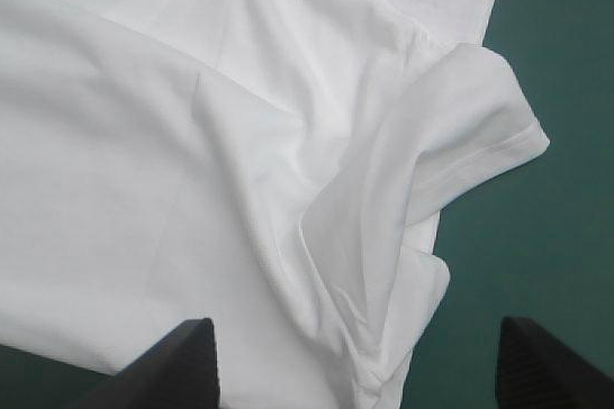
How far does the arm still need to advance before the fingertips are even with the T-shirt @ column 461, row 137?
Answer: 192 millimetres
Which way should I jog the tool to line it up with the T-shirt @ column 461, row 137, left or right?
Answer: Right
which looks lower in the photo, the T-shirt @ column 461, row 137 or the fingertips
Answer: The fingertips
